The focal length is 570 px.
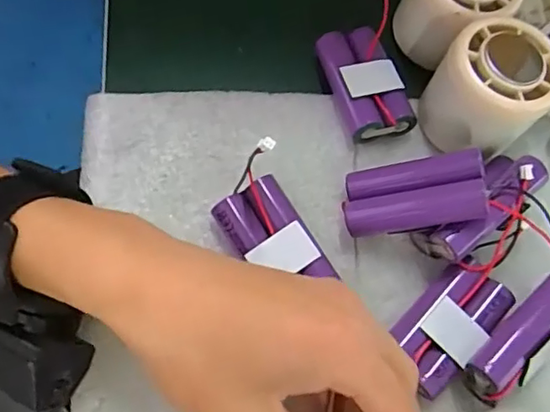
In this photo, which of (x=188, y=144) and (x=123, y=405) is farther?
(x=188, y=144)

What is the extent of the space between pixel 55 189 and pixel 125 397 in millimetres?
100

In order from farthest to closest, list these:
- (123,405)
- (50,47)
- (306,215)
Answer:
(50,47)
(306,215)
(123,405)

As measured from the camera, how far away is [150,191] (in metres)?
0.29

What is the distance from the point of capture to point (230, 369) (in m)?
0.20

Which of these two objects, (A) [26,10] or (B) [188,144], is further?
(A) [26,10]

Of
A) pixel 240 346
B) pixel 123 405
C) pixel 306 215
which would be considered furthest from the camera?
pixel 306 215

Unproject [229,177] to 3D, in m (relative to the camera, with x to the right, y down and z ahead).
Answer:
(-0.024, -0.015, 0.298)

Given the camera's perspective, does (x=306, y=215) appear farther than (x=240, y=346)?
Yes

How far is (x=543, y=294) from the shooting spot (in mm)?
271

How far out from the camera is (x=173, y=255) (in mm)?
219

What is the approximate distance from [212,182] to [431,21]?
0.14 m

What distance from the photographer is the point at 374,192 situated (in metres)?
0.28

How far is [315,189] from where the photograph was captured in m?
0.30

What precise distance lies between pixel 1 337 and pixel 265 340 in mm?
115

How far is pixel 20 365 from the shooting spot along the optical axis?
0.758 ft

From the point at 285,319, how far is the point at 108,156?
150mm

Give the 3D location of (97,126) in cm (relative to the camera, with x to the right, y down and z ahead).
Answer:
(-9.3, -4.2, 30.5)

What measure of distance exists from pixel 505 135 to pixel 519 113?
0.60 inches

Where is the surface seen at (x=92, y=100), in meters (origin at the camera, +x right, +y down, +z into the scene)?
(-0.098, -0.057, 0.311)

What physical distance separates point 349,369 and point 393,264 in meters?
0.10

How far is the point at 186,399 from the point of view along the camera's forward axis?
20.0cm

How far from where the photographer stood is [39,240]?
213 millimetres
